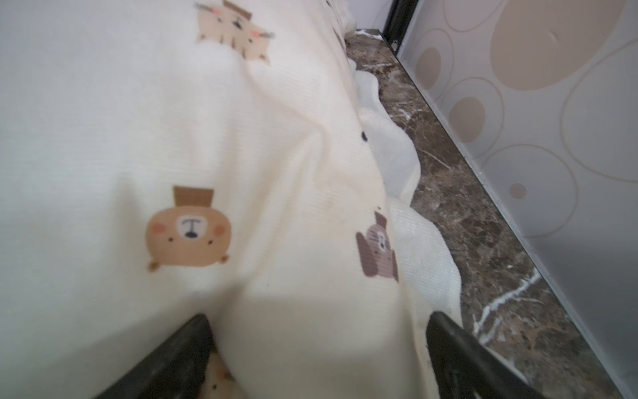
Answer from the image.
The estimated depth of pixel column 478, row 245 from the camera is 8.0 inches.
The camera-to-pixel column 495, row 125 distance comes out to 11.1 inches.
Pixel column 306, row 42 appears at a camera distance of 5.1 inches.
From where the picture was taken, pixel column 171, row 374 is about 2.6 inches away.
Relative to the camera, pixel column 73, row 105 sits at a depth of 2.9 inches.
